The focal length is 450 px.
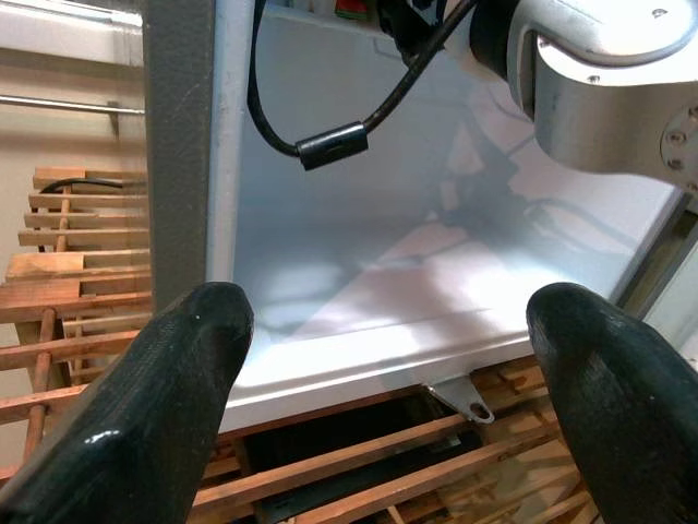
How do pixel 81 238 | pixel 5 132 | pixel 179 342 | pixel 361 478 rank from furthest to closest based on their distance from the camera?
pixel 5 132 > pixel 81 238 > pixel 361 478 > pixel 179 342

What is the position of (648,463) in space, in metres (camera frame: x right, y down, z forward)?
(0.042, 0.028, 0.063)

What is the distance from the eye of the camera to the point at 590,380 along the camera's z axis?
0.247 feet

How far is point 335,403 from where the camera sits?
0.285 metres

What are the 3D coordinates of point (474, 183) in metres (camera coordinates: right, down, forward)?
(0.142, -0.094, 0.513)

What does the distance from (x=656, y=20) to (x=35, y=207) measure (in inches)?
20.74

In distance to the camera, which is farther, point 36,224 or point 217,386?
point 36,224

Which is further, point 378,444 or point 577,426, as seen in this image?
point 378,444

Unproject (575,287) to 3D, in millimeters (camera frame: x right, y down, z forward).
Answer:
(47, 5, 93)

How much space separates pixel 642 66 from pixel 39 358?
34.1 cm

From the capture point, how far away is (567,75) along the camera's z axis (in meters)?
0.154

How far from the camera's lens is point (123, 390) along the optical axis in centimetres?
6.1

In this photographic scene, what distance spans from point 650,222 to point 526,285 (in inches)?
4.52

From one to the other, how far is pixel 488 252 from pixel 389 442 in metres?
0.262

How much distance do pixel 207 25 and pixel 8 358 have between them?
246mm

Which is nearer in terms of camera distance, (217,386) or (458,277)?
(217,386)

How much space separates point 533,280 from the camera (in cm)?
43.5

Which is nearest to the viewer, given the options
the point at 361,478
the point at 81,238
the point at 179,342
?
the point at 179,342

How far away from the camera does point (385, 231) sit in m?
0.456

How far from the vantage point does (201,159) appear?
0.172 m

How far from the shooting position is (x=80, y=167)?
1.733 feet

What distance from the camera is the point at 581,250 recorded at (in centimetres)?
42.4

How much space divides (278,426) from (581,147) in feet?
0.744
